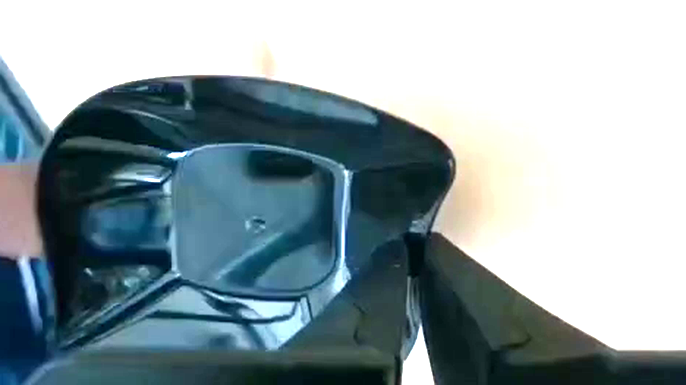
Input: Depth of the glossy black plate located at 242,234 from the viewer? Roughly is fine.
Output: 12 centimetres
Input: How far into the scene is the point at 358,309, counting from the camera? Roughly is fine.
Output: 7 centimetres
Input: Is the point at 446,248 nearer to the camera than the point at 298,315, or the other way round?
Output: the point at 446,248
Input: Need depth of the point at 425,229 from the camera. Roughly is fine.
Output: 12 centimetres
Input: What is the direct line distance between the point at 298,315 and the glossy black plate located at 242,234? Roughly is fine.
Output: 3 centimetres
